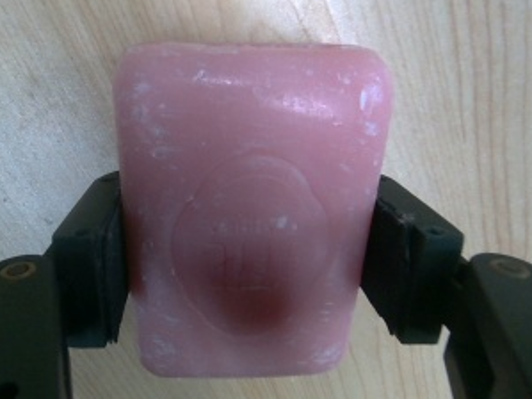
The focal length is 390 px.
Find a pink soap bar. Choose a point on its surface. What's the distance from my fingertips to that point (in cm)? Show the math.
Where the fingertips would meet: at (248, 207), depth ≈ 11.2 cm
Pink soap bar: at (253, 122), depth ≈ 6.2 cm
Ahead = object depth − fingertip depth = 6.2 − 11.2 = -5.0 cm
Right of the fingertips ≈ -0.3 cm
Down from the fingertips ≈ -1.7 cm
Distance = √(ahead² + right² + down²) = √((-5.0)² + (-0.3)² + (-1.7)²) = 5.3 cm
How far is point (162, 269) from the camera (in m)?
0.073
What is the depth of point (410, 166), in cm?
10.7
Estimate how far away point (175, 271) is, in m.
0.072
